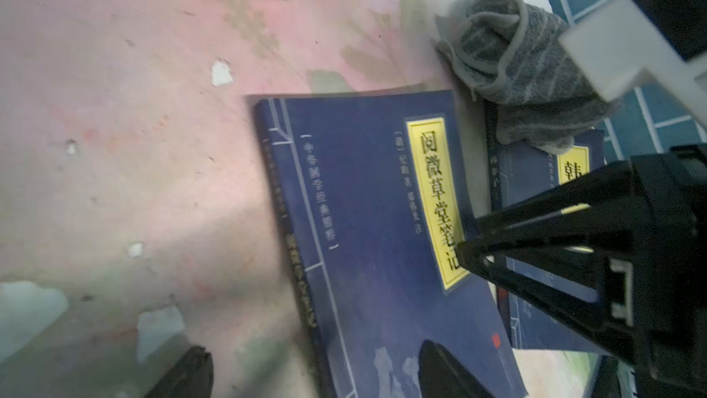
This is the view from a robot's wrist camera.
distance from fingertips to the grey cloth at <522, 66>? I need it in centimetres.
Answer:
22.4 centimeters
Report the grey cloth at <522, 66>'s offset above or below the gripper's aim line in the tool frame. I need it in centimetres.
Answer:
6.6 centimeters up
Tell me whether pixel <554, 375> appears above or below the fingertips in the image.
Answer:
below
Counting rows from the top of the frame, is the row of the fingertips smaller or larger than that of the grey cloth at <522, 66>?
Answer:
larger
